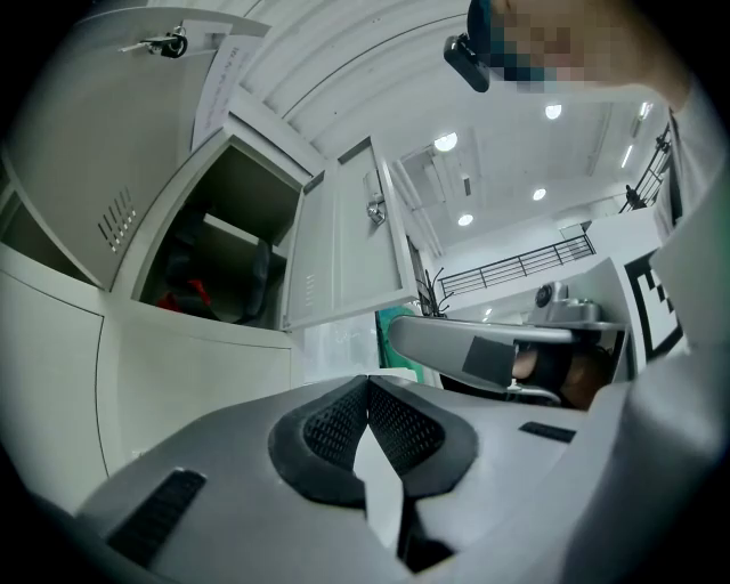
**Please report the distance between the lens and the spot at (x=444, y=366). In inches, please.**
Around 3.0 in.

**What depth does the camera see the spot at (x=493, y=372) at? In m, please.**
Around 0.064 m.

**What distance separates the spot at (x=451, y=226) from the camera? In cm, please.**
Around 506.6 cm.

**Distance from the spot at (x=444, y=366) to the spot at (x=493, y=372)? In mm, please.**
Around 23 mm.

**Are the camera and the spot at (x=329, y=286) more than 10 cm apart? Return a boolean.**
True

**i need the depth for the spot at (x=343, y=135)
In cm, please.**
Around 109.2 cm.

